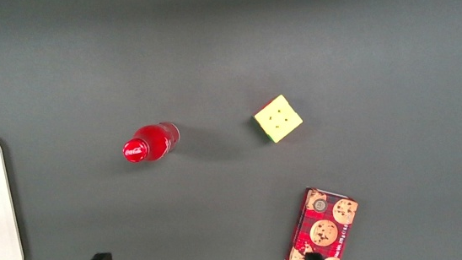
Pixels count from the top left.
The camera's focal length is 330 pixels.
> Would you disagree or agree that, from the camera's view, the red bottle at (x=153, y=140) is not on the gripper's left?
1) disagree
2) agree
1)
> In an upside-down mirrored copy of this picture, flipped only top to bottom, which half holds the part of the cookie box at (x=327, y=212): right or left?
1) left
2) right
2)
